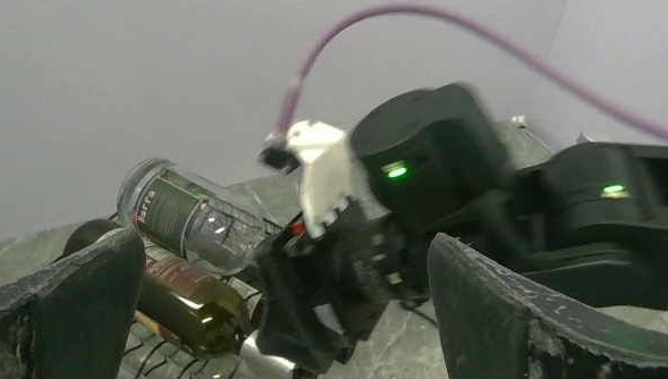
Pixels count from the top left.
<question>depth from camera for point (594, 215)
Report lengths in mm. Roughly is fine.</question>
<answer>240</answer>
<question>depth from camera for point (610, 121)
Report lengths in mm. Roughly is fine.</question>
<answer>868</answer>
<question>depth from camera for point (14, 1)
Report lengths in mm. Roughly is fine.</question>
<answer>530</answer>
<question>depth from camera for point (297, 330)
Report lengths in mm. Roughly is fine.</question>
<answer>337</answer>
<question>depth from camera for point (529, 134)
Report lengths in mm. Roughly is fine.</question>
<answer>1006</answer>
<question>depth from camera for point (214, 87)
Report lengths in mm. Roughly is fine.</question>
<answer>708</answer>
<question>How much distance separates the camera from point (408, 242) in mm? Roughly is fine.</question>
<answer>291</answer>
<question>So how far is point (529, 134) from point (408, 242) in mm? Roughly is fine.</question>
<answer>807</answer>
